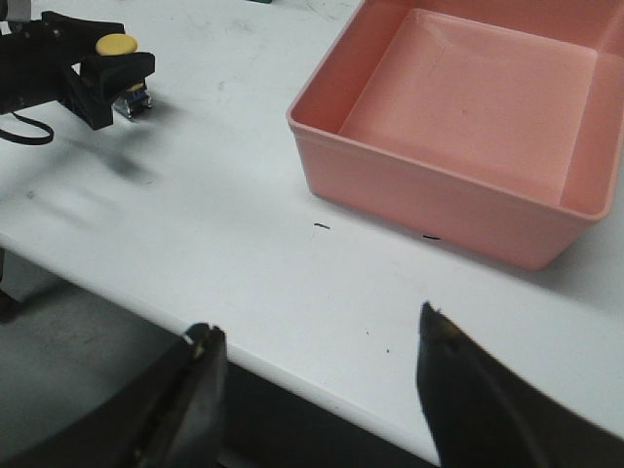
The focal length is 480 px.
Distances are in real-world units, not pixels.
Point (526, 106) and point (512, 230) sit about 197 millimeters from each other.
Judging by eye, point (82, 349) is 1179 millimeters from the camera.
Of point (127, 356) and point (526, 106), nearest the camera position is point (526, 106).
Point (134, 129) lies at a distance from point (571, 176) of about 433 millimeters.
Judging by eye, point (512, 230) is 362 millimeters from the camera.
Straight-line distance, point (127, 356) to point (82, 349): 117 millimeters.
